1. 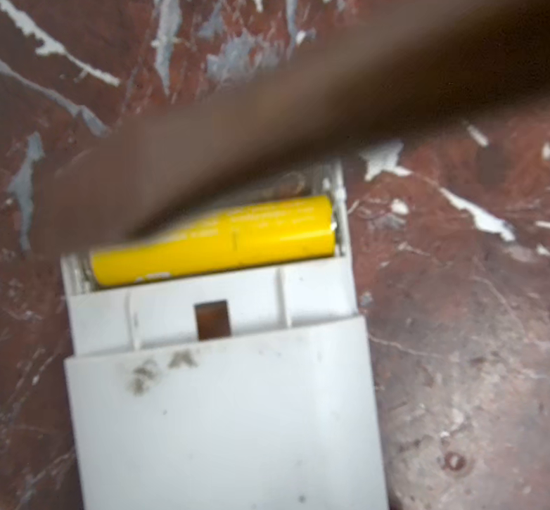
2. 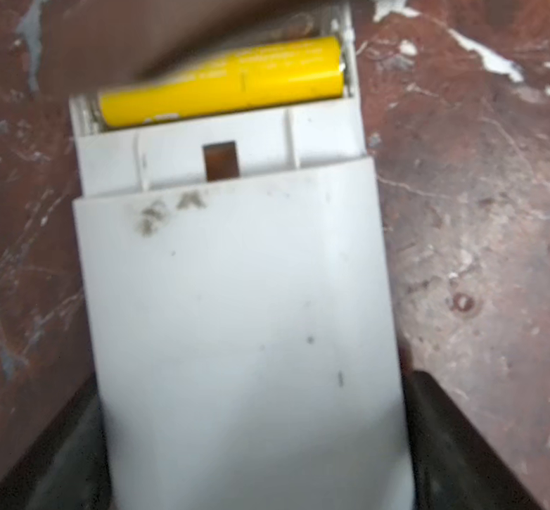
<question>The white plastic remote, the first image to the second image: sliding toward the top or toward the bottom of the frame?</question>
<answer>Toward the top</answer>
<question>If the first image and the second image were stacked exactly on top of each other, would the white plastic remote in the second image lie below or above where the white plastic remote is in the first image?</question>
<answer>Above</answer>
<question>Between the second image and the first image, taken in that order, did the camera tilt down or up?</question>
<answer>Up</answer>
